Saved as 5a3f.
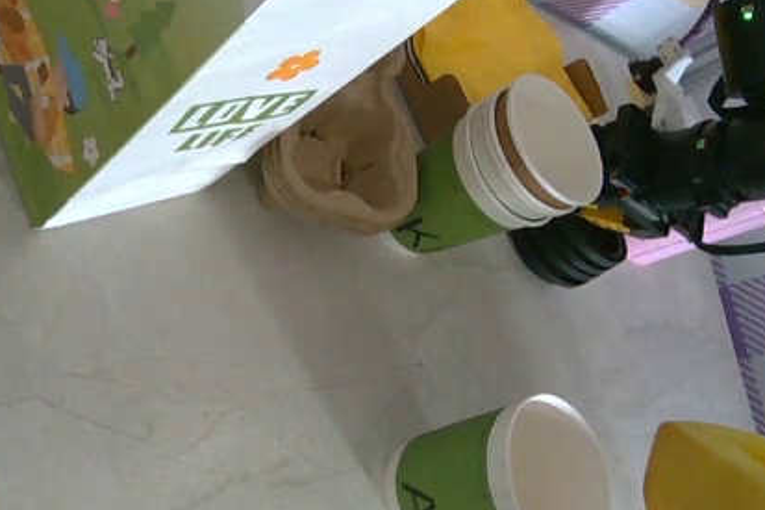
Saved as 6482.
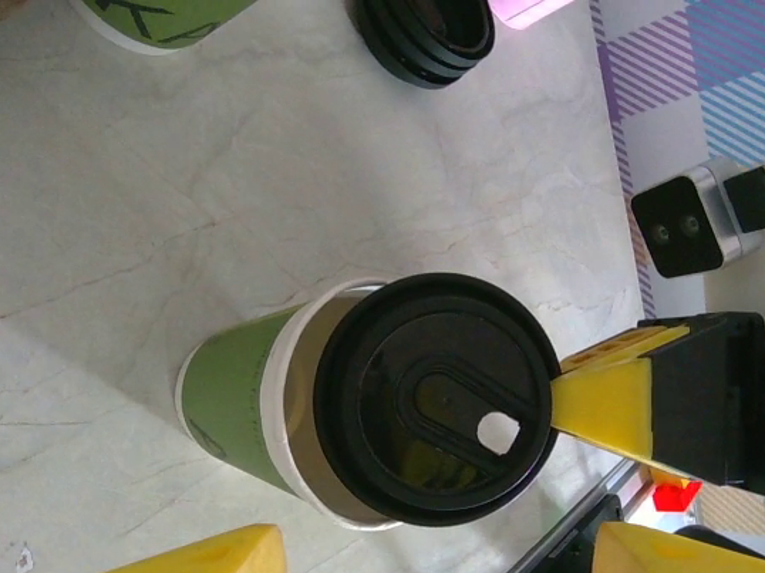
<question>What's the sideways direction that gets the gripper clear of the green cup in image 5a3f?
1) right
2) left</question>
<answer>2</answer>
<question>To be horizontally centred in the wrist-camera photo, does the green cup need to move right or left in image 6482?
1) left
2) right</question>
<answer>2</answer>
